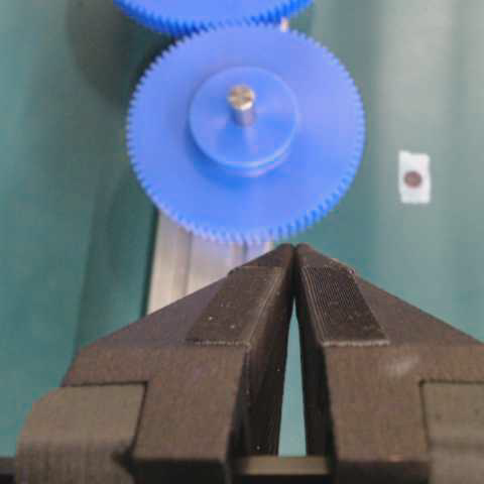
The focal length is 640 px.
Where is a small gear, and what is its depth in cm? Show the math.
Location: (247, 118)
Opposite edges: (127, 135), (364, 135)
Size in pixels = 364 − 127 = 237 px
True size ≈ 12.3 cm
Distance = focal length × true size ÷ size in pixels = 640 × 12.3 ÷ 237 = 33.2 cm
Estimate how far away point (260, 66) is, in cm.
34.5
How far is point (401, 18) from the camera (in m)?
0.419
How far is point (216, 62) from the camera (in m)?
0.345
